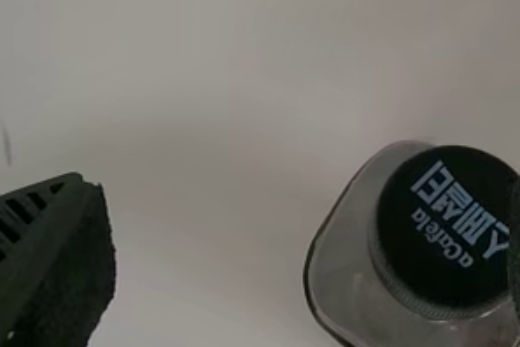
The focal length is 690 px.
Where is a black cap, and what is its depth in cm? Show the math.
Location: (440, 228)
Edge pixels: (435, 318), (448, 146)
Apparent size = sqrt((448 - 435)^2 + (318 - 146)^2) = 172 px
Physical size: about 4.0 cm
Depth = focal length * physical size / apparent size = 690 * 4.0 / 172 = 16.0 cm
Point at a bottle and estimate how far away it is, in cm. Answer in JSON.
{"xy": [405, 281], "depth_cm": 15.3}
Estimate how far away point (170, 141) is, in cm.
33.5
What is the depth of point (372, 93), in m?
0.346
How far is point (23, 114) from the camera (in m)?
0.337
